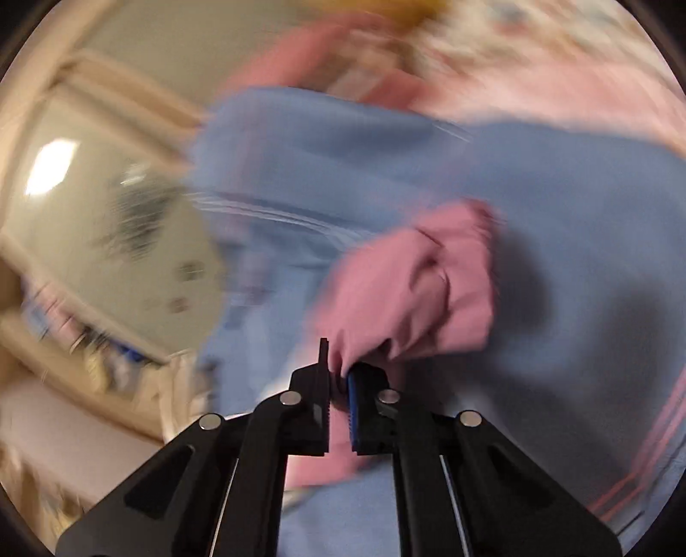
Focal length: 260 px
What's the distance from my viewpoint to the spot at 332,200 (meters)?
Measured from the camera, the spot at 332,200 is 0.447 m away.
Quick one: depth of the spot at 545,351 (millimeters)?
The spot at 545,351 is at a depth of 133 mm.
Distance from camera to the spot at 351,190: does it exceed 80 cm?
no
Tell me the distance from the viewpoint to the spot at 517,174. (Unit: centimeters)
From the viewpoint of this photo, the spot at 517,174 is 21.6 cm away.
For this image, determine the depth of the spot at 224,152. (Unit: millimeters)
In camera coordinates, the spot at 224,152 has a depth of 459 mm.
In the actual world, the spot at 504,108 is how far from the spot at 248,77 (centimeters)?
Straight-line distance, the spot at 504,108 to the spot at 248,77: 68.2 cm.
